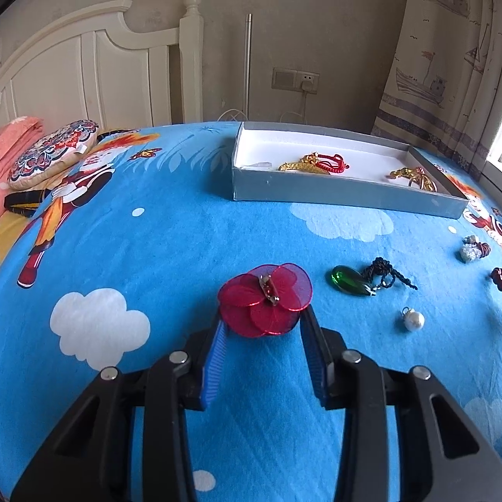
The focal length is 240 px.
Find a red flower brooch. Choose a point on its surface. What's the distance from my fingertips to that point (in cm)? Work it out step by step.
Where the fingertips would meet: pixel (265, 316), depth ≈ 13.1 cm
Red flower brooch: pixel (265, 299), depth ≈ 10.6 cm
Ahead = object depth − fingertip depth = 10.6 − 13.1 = -2.5 cm
Right of the fingertips ≈ 0.0 cm
Down from the fingertips ≈ -1.4 cm
Total distance = √(ahead² + right² + down²) = √((-2.5)² + 0.0² + (-1.4)²) = 2.9 cm
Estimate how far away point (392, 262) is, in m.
0.174
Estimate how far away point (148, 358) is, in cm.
11.3
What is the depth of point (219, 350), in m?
0.094
